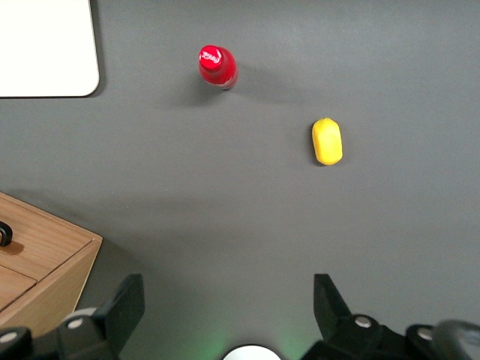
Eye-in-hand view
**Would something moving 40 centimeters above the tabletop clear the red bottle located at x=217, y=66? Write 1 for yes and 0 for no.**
1

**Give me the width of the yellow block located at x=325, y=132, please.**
~4.5 centimeters

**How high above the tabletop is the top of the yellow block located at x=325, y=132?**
~4.3 centimeters

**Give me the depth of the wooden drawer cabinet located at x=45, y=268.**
~43.5 centimeters

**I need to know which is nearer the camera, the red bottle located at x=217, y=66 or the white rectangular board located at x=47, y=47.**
the red bottle

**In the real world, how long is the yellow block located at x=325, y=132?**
~7.9 centimeters

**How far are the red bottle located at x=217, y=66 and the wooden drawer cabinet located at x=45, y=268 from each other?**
~39.4 centimeters

